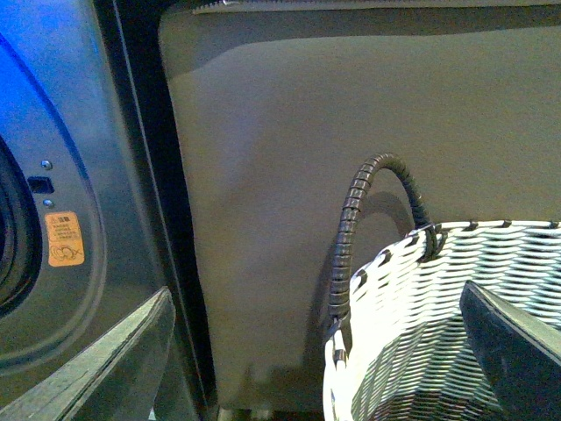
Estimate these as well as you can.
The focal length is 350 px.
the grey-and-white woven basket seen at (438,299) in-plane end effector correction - right: 6 inches and down: 7 inches
